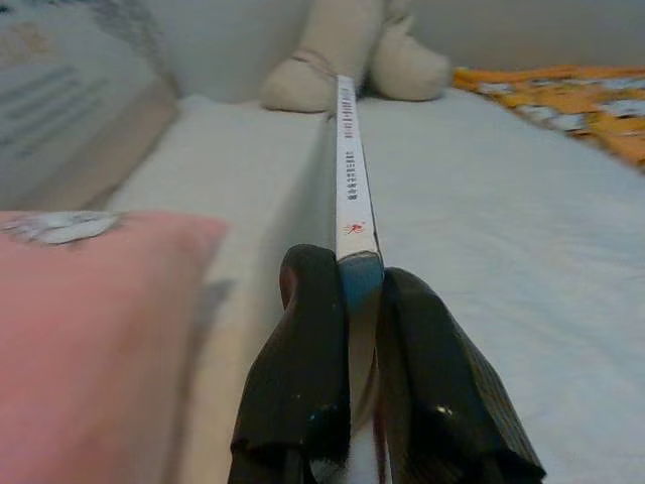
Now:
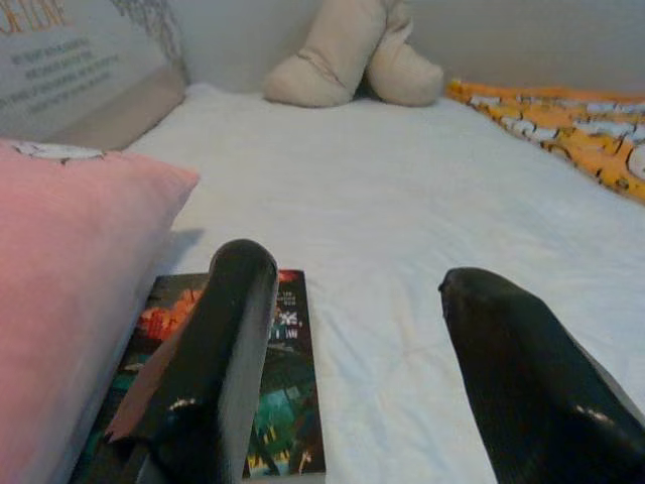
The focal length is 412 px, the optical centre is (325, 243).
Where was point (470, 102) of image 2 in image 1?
[478, 90]
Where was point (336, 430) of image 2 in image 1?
out of view
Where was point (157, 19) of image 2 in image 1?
[141, 32]
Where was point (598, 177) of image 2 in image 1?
[640, 167]
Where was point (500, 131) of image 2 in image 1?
[518, 121]
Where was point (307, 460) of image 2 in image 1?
out of view
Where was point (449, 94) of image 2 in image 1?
[455, 83]
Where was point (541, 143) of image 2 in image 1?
[568, 132]
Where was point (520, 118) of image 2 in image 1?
[537, 105]
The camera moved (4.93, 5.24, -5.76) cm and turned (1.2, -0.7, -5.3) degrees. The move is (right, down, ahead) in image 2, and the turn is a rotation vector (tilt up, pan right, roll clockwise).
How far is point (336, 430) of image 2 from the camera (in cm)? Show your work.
Match in image 1: out of view, so can't triangulate
Depth by eye ≈ 27.4 cm
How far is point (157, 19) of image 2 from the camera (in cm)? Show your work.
Match in image 1: (141, 32)
Lens distortion: small
Without the rotation = (141, 32) rotated by (-1.2, 0.7, 5.3) degrees = (168, 28)
Shift in x = 168 − 157 = 11 px
Pixels from centre = 168 − 325 = -157 px
Depth = (focal length × move right − pixels from centre × move ahead) ÷ shift = (412 × 4.93 − (-157) × (-5.76)) ÷ 11 = (2031.16 − 904.32) ÷ 11 = 1126.84 ÷ 11 = 102.4 cm
